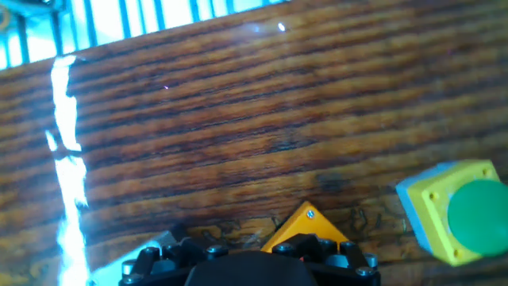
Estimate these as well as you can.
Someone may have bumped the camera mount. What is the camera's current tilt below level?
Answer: Roughly 85°.
